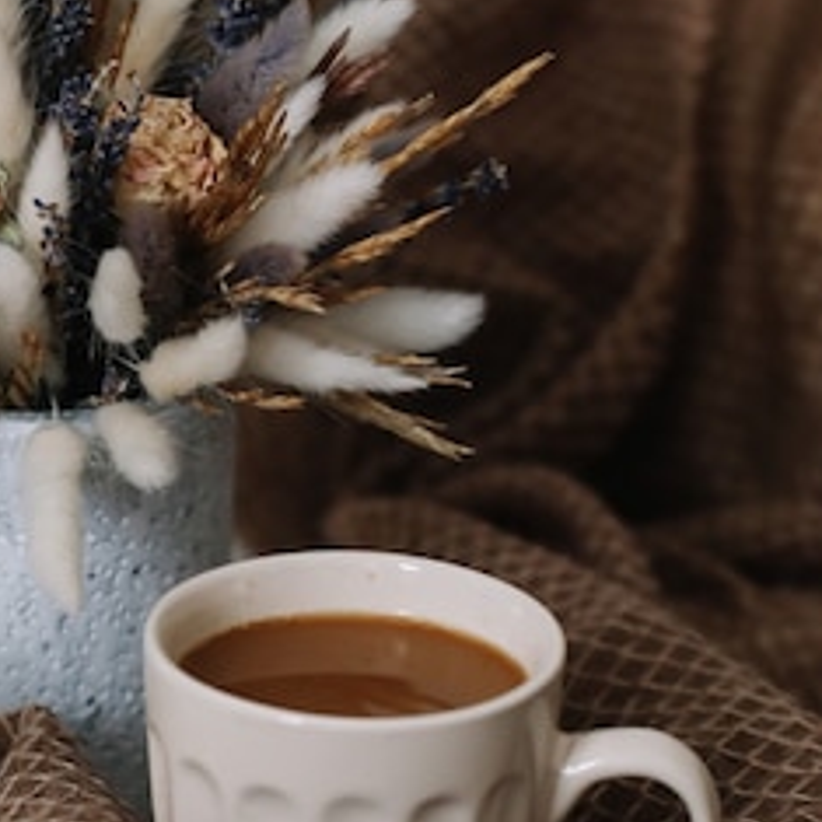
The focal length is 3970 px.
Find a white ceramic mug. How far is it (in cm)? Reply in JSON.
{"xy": [383, 781], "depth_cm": 88.9}
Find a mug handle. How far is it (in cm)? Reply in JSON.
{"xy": [645, 767], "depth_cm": 92.9}
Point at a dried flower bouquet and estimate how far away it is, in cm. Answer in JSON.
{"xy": [61, 124], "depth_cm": 93.6}
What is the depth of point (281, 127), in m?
0.941
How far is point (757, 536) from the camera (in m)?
1.313
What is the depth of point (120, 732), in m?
1.018
